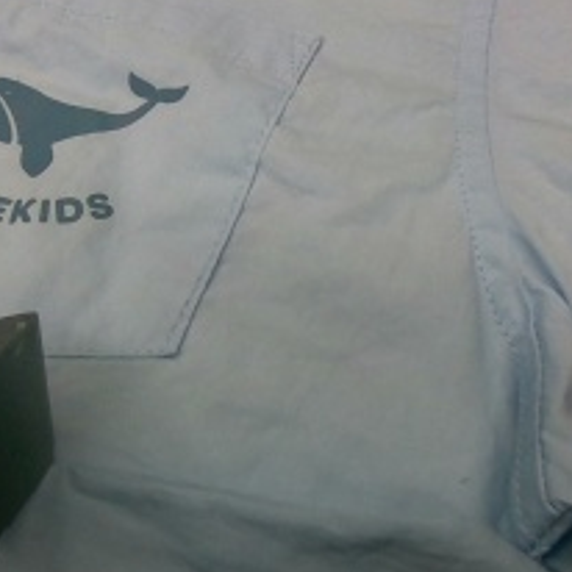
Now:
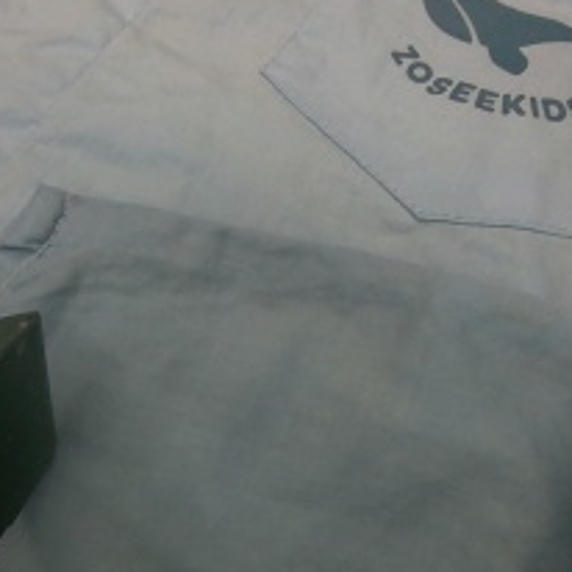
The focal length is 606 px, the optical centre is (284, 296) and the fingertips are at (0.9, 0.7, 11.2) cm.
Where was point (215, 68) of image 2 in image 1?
out of view
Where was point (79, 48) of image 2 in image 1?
out of view
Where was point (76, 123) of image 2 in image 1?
out of view
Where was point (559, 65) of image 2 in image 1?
[88, 158]
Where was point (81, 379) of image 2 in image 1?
out of view
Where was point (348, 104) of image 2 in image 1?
out of view
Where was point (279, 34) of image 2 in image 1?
out of view
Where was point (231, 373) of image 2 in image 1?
out of view
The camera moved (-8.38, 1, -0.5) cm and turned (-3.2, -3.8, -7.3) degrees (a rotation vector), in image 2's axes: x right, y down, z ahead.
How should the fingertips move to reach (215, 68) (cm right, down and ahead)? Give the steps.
In image 1: out of view, so can't triangulate
Estimated depth ≈ 12.6 cm
Right of the camera = (x - centre x) * depth / focal length = (215 - 284) * 12.6 / 606 = -1.4 cm
Down from the camera = (y - centre y) * depth / focal length = (68 - 296) * 12.6 / 606 = -4.7 cm
Offset = (right, down, depth) - fingertips = (-1.4, -4.7, 12.6) - (0.9, 0.7, 11.2) = (-2.3, -5.4, 1.4) cm
Would closing now pinch that exact spot? no
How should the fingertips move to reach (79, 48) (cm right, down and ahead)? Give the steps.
In image 1: out of view, so can't triangulate
Estimated depth ≈ 12.8 cm
Right of the camera = (x - centre x) * depth / focal length = (79 - 284) * 12.8 / 606 = -4.3 cm
Down from the camera = (y - centre y) * depth / focal length = (48 - 296) * 12.8 / 606 = -5.2 cm
Offset = (right, down, depth) - fingertips = (-4.3, -5.2, 12.8) - (0.9, 0.7, 11.2) = (-5.2, -5.9, 1.6) cm
Would closing now pinch that exact spot? no
